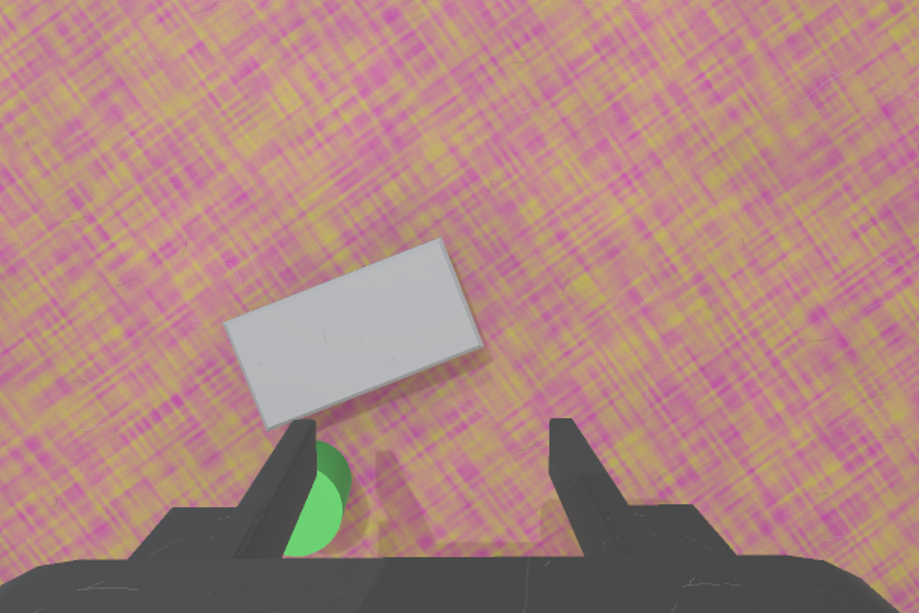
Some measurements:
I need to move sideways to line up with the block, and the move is 26 mm to the left.
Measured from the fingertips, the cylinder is 61 mm away.
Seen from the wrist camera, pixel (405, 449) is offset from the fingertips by 10 mm to the left.
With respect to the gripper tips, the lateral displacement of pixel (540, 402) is 40 mm to the right.
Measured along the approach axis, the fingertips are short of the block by 43 mm.
